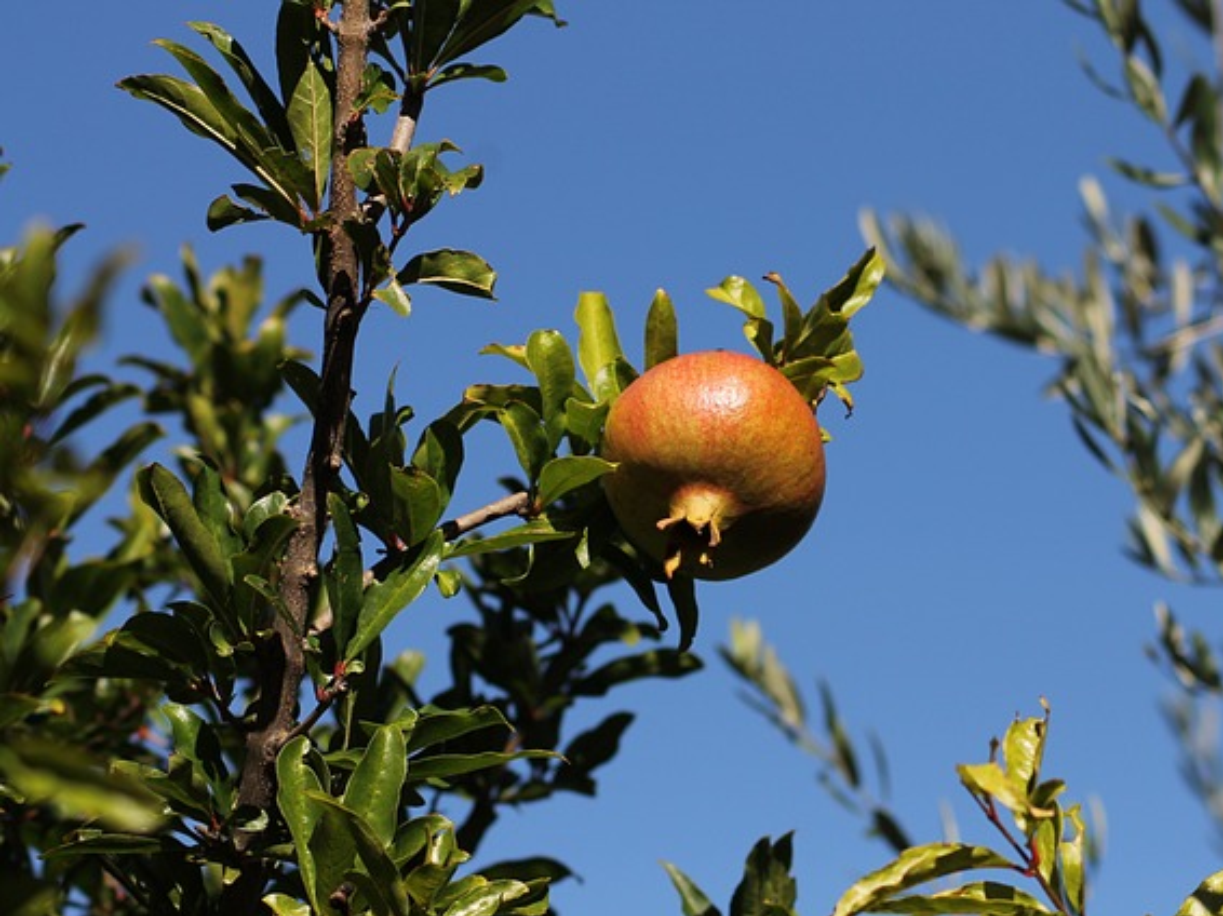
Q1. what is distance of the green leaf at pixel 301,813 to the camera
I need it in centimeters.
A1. I'd say 84.3 cm.

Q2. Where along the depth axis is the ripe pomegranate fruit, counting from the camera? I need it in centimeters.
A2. I'd say 92.7 cm.

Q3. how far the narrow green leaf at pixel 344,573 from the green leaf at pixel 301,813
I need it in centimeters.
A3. I get 9.6 cm.

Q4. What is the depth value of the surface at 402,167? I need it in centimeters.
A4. 91.0 cm.

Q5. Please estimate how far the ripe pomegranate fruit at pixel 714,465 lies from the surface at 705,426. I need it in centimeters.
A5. approx 1.5 cm

